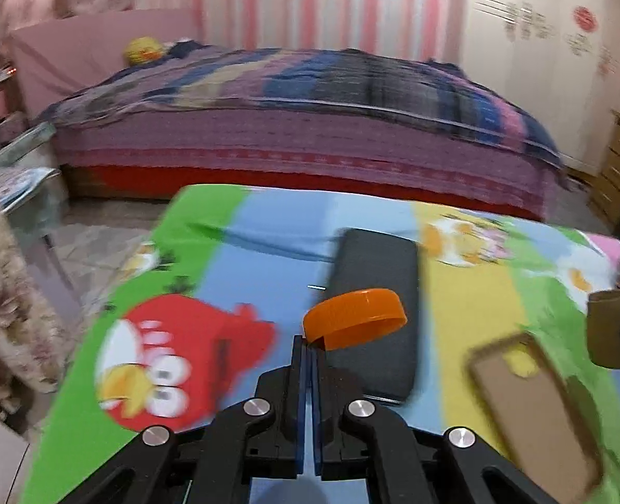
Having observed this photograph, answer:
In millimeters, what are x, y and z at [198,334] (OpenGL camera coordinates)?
(-81, -59, -218)

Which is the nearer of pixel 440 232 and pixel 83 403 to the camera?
pixel 83 403

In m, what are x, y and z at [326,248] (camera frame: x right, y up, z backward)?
(0.015, 0.003, -0.290)

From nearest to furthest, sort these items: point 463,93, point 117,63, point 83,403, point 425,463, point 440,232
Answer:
point 425,463 < point 83,403 < point 440,232 < point 463,93 < point 117,63

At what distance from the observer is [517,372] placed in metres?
0.193

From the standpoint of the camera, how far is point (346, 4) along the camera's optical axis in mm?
2135

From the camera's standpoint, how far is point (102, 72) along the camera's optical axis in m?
1.399

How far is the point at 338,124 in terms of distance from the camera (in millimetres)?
923

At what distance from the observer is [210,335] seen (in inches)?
8.60

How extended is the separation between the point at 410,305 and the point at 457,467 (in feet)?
0.587

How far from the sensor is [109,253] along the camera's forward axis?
1.041 metres

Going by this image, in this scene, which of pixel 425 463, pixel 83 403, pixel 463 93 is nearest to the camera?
pixel 425 463

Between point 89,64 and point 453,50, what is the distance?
2.503 meters

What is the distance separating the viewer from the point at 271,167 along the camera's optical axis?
1040 millimetres

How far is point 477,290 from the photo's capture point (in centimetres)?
25.9

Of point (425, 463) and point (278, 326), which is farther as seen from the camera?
point (278, 326)

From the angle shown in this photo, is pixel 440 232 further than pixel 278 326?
Yes

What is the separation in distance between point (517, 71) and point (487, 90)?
1041 mm

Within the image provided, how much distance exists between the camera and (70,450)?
0.438 feet

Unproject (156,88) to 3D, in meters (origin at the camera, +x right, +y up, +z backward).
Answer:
(-0.577, 0.627, -1.011)

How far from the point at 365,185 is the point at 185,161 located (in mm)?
635

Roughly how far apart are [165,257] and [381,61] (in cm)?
187.2

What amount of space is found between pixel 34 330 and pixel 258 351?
62.4cm
